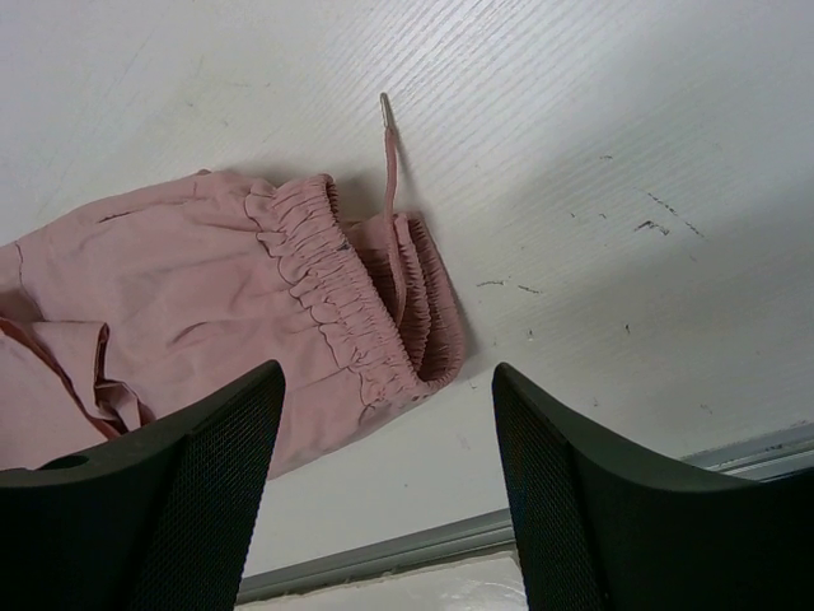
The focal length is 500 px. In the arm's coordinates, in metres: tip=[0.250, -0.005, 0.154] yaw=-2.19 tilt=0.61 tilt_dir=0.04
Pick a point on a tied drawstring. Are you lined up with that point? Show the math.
Tied drawstring: pixel (397, 267)
Where the gripper would land if it went straight down: (502, 245)
Gap right in the picture ≈ -0.050 m
Gap up in the picture ≈ -0.011 m
Picture right, in the arm's axes = (cos(yaw), sin(yaw)) = (cos(-2.19), sin(-2.19)) = (-0.580, -0.814)
Picture up, in the arm's axes = (-sin(yaw), cos(yaw)) = (0.814, -0.580)
Move = gap right · picture right + gap up · picture up = -0.050 · (-0.580, -0.814) + (-0.011) · (0.814, -0.580) = (0.020, 0.047) m
New position = tip + move = (0.250, -0.005) + (0.020, 0.047) = (0.270, 0.042) m
Length of the move = √(0.020² + 0.047²) = 0.051 m
Lined up (within 0.02 m)? 0.051 ≥ 0.02, so no
